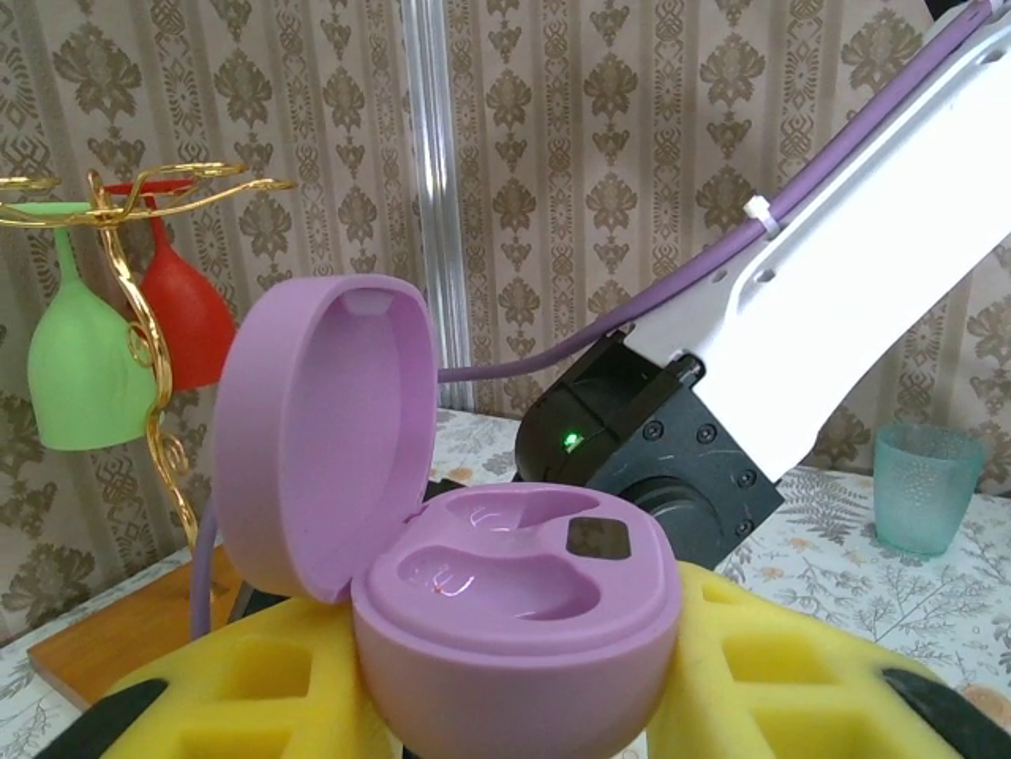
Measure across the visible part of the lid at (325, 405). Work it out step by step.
Physical span: about 3.6 cm
Opposite edges: (325, 277), (325, 601)
Span in pixels = 601 - 277 = 324 px
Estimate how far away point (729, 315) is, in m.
0.19
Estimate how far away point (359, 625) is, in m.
0.07
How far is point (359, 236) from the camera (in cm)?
78.6
